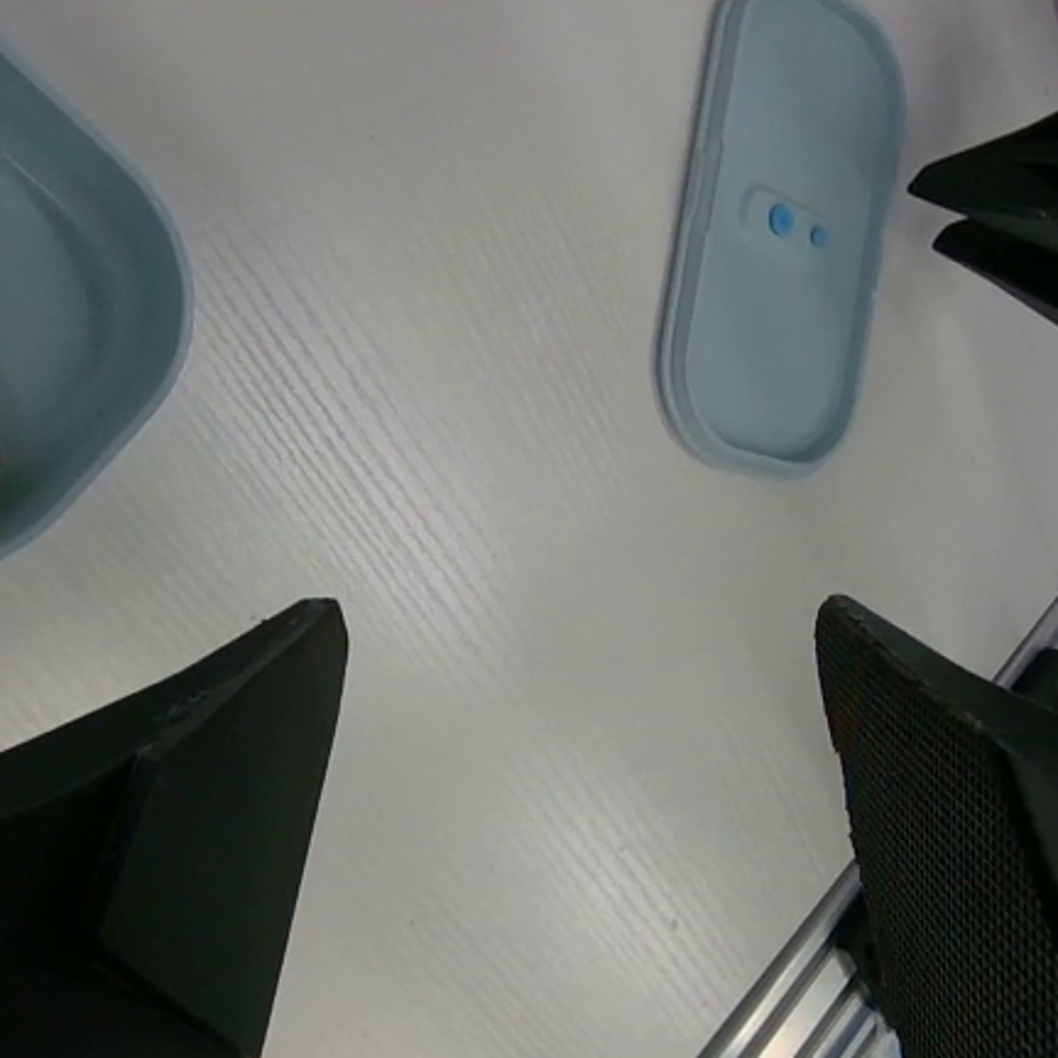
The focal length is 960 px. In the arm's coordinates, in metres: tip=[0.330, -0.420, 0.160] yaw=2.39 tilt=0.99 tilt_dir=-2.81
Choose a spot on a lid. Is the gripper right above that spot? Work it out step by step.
Lid: pixel (794, 153)
Going straight down, the gripper lands at: (282, 554)
Offset right in the picture ≈ 0.194 m
Offset up in the picture ≈ 0.143 m
Picture right, in the arm's axes = (cos(yaw), sin(yaw)) = (cos(2.39), sin(2.39)) = (-0.731, 0.683)
Picture up, in the arm's axes = (-sin(yaw), cos(yaw)) = (-0.683, -0.731)
Move = offset right × picture right + offset up × picture up = 0.194 × (-0.731, 0.683) + 0.143 × (-0.683, -0.731) = (-0.239, 0.028) m
Goal = tip + move = (0.330, -0.420) + (-0.239, 0.028) = (0.091, -0.392) m
Length of the move = √((-0.239)² + 0.028²) = 0.241 m
Lined up (within 0.02 m)? 0.241 ≥ 0.02, so no
